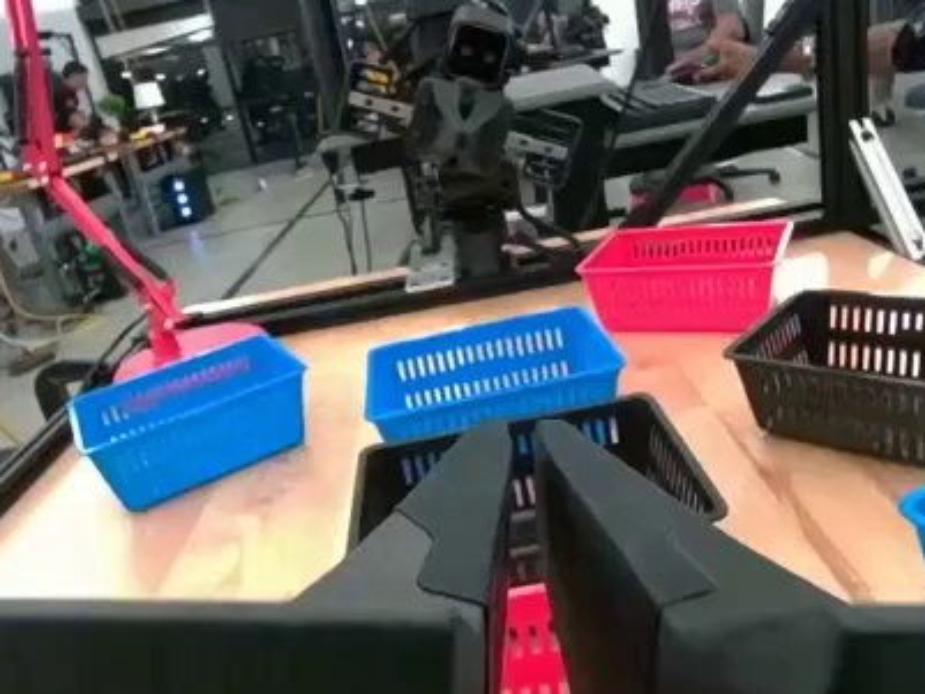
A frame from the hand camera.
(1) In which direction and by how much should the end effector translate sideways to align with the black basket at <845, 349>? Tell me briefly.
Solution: Just about 23.6 centimeters to the right.
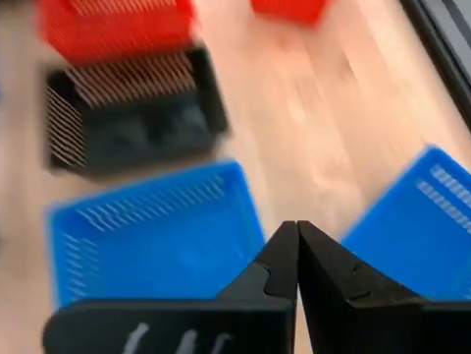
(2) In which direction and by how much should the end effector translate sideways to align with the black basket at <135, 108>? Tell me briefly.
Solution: Just about 14.9 centimeters to the left.
